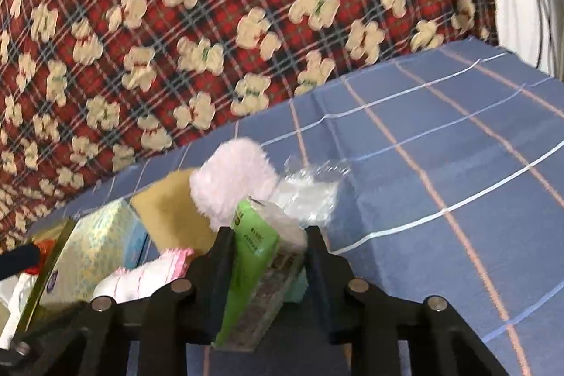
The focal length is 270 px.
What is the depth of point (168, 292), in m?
0.073
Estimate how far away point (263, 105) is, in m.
0.425
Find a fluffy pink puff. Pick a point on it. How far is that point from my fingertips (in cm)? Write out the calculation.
Where the fingertips would meet: pixel (269, 238), depth: about 12.9 cm
Fluffy pink puff: pixel (238, 170), depth: about 19.1 cm
Forward = object depth - fingertip depth = 19.1 - 12.9 = 6.2 cm
Right of the fingertips: about -2.1 cm
Down from the fingertips: about -3.2 cm
Distance = sqrt(forward^2 + right^2 + down^2) = sqrt(6.2^2 + (-2.1)^2 + (-3.2)^2) = 7.3 cm
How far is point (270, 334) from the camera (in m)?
0.138
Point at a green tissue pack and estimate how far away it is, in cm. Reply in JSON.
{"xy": [269, 241], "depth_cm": 9.8}
